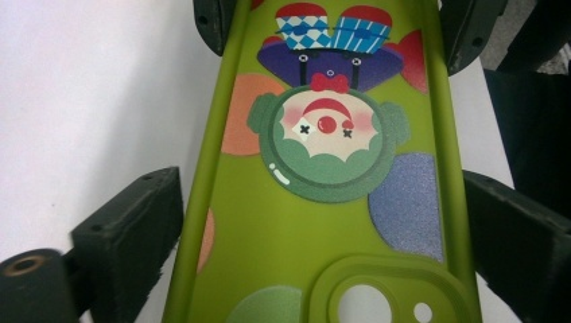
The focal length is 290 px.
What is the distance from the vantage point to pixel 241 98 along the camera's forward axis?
8.9 cm

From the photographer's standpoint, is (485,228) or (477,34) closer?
(485,228)

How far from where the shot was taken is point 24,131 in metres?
0.17

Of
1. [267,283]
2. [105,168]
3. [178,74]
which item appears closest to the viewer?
[267,283]

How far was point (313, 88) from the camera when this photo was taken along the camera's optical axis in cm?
8.8

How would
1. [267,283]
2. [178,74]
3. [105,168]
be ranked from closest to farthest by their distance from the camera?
[267,283]
[105,168]
[178,74]

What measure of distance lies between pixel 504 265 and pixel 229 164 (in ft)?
0.23

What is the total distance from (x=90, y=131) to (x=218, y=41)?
0.414 feet

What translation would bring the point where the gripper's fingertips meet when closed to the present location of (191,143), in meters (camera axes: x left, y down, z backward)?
(0.065, -0.018, -0.059)

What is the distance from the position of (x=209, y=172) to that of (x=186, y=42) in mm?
154

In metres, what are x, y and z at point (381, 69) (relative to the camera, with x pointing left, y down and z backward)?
(-0.030, -0.029, -0.090)

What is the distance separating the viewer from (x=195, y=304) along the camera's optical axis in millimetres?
68

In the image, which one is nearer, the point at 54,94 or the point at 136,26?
the point at 54,94

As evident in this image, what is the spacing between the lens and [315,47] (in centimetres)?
9.4

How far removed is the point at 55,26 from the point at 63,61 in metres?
0.03

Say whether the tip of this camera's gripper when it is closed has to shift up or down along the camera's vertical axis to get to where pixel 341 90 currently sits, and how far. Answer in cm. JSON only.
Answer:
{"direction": "up", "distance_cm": 2.9}

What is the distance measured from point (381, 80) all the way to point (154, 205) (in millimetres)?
72

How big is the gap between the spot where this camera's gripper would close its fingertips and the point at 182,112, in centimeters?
10.5

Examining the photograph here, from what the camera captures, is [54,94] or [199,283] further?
[54,94]

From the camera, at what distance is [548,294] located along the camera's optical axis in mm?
55

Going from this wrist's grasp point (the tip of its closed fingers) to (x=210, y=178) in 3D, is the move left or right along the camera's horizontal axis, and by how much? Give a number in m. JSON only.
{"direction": "left", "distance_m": 0.030}

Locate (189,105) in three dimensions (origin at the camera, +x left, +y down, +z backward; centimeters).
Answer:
(6.0, -3.5, -18.1)

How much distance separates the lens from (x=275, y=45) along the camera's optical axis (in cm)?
9.5

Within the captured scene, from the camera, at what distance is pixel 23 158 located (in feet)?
0.54

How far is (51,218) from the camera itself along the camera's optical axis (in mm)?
154

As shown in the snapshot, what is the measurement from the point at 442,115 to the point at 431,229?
33 millimetres

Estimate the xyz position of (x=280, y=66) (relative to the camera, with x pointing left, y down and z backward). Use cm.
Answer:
(0.2, -3.0, -9.2)
